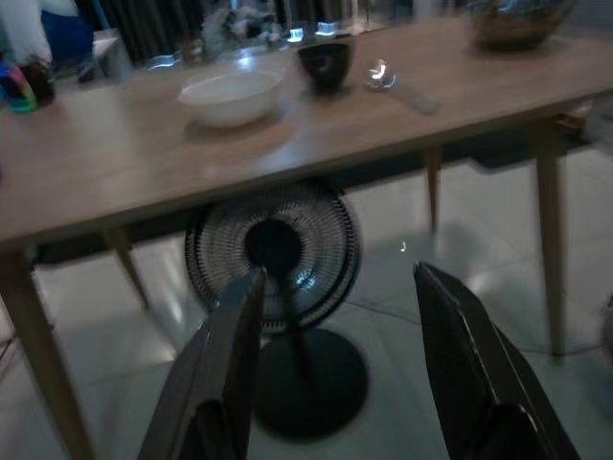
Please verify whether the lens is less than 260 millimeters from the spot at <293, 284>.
No.

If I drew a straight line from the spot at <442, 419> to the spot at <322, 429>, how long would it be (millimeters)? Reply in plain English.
A string stretched from the spot at <442, 419> to the spot at <322, 429> would measure 822 millimeters.

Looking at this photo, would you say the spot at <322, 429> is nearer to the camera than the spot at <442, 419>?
No.

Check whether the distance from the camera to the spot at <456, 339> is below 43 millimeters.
No.

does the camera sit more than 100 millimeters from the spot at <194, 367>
No.

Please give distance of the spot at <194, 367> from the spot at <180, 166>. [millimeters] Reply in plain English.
distance from the spot at <194, 367> to the spot at <180, 166> is roughly 449 millimeters

